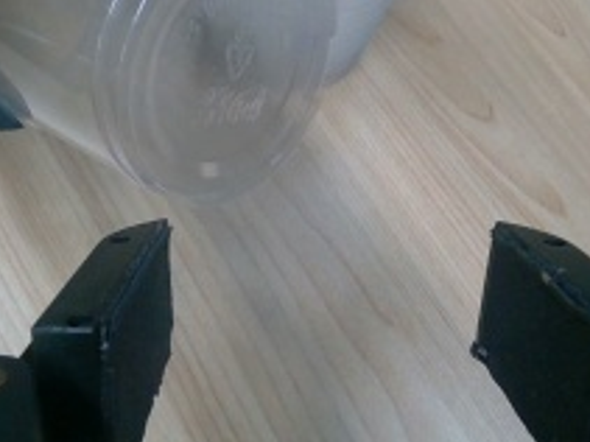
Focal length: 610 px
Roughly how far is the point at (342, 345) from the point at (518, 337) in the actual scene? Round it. 13 cm
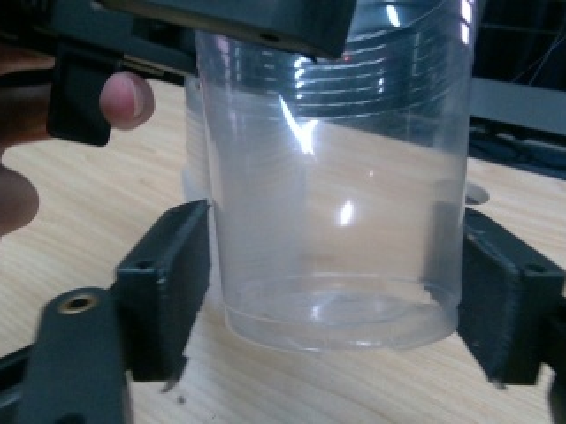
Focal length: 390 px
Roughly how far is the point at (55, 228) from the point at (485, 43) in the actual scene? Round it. 196 cm
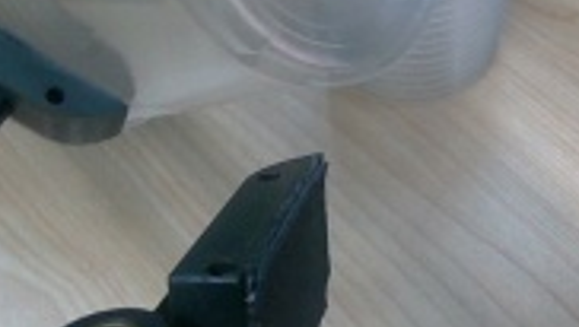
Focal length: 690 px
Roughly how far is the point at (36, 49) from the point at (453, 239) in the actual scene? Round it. 14 cm
